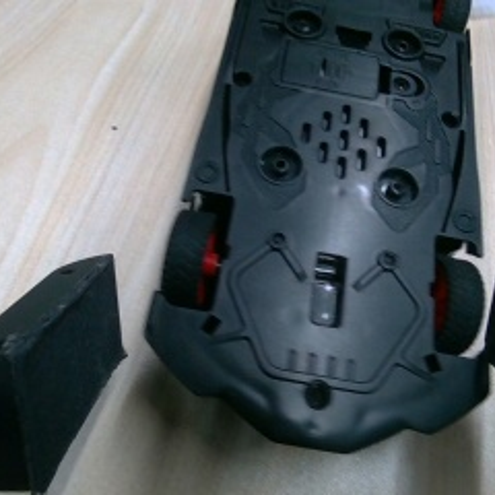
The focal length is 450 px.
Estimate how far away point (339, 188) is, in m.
0.09
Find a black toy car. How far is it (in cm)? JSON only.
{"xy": [316, 314], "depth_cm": 8.0}
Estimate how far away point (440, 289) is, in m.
0.09
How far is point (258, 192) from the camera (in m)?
0.09
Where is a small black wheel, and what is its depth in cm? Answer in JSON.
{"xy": [458, 293], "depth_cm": 8.5}
